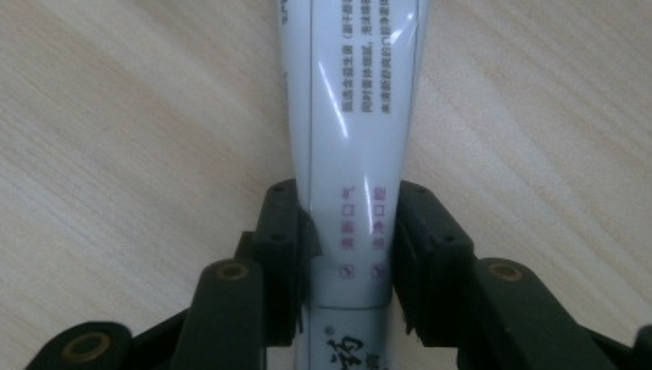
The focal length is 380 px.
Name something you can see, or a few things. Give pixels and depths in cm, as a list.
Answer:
- white toothpaste tube (351, 106): 7.9 cm

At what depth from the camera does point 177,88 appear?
108 millimetres

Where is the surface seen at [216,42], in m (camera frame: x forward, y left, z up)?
(0.107, 0.031, 0.040)

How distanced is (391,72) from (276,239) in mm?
42

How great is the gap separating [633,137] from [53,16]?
17.0 centimetres

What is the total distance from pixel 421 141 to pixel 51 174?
0.111m

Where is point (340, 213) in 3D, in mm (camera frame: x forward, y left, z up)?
(82, -3, -6)

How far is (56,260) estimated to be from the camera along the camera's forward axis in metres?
0.114

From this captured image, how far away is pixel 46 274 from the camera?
0.376 feet

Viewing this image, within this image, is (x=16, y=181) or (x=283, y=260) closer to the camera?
(x=283, y=260)

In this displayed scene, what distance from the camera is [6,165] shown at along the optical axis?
0.109 m

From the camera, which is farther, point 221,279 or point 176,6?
point 176,6

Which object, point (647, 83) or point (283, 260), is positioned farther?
point (647, 83)

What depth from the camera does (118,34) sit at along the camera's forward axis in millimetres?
105

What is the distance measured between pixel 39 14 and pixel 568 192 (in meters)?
0.162

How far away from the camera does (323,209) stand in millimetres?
83

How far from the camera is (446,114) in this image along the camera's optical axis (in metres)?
0.111

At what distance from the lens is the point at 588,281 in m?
0.120
